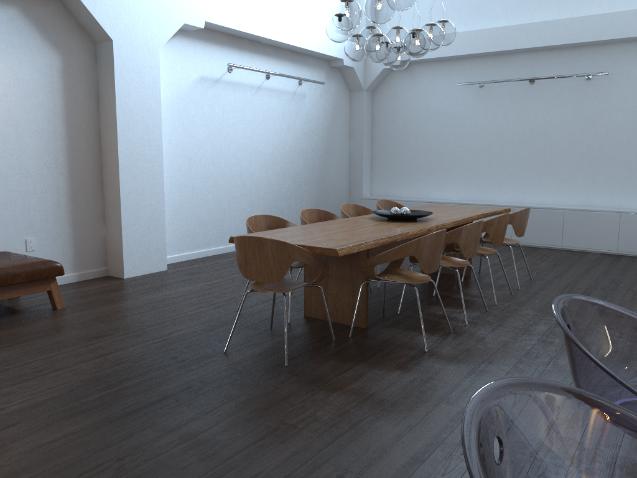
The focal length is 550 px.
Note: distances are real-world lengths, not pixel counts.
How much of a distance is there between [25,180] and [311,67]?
514 centimetres

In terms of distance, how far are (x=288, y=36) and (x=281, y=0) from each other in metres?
0.70

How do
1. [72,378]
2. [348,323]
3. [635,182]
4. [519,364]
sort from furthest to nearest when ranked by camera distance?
[635,182], [348,323], [519,364], [72,378]

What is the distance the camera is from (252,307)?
16.3ft

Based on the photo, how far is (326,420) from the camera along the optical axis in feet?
9.35

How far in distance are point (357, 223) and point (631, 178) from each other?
204 inches

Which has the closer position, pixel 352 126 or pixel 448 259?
pixel 448 259

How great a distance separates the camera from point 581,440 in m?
0.87

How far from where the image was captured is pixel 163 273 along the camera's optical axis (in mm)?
6417

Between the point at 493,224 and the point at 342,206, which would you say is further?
the point at 342,206

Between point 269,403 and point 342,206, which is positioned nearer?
point 269,403

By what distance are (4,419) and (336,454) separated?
1732 mm

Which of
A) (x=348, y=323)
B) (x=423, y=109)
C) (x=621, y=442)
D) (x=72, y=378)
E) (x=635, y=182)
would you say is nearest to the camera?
(x=621, y=442)

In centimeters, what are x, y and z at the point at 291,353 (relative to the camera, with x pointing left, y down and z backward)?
(19, 79, -381)

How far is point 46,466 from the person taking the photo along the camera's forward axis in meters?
2.41

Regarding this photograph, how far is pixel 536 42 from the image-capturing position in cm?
824

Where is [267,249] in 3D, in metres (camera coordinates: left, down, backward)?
(0.33, 0.07, -3.58)

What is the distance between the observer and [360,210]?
6.34m

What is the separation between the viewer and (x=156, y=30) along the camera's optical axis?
619 centimetres

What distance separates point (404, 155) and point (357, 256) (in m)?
6.03

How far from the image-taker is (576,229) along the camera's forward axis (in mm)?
8074

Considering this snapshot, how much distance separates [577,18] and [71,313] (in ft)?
25.0

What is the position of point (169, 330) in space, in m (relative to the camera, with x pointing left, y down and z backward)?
(1.16, 0.72, -4.30)
